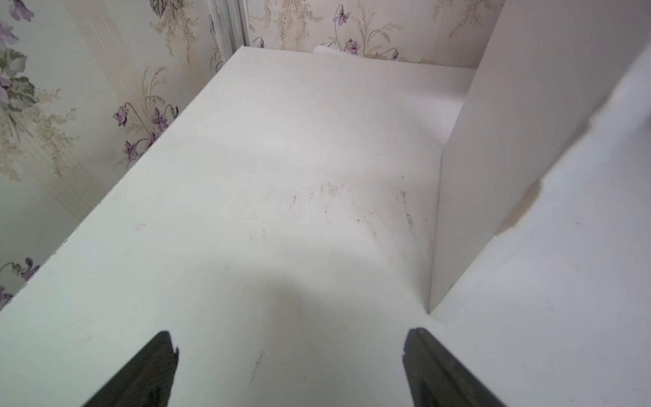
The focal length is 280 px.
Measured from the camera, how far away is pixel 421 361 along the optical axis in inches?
3.60

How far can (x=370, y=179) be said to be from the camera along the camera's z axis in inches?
10.02

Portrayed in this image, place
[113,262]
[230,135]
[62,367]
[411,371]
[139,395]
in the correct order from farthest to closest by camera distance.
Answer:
[230,135] > [113,262] > [62,367] > [411,371] > [139,395]

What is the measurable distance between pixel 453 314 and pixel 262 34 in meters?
0.451

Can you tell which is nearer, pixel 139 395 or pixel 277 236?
pixel 139 395

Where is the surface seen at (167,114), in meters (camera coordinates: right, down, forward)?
(-0.214, -0.112, 0.349)

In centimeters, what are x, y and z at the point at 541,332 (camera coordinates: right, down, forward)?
(12.5, 7.0, 18.7)

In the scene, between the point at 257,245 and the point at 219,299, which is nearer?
the point at 219,299

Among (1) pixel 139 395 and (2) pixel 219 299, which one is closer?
(1) pixel 139 395

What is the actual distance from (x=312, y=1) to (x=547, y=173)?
41.2 cm

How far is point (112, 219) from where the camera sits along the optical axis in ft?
0.731

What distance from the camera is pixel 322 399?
161mm

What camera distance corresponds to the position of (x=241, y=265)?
0.204m

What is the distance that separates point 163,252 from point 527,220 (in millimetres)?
222

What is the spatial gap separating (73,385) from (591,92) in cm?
26.3

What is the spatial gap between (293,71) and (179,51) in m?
0.156

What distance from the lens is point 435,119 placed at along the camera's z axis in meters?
0.306

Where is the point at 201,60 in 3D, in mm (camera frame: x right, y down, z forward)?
(-187, -202, 388)

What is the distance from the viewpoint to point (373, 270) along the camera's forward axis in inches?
8.04

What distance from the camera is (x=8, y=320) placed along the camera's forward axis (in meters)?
0.173

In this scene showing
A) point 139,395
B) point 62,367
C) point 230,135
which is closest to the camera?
point 139,395

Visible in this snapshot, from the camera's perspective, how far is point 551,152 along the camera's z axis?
3.58 inches

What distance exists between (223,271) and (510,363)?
182 millimetres
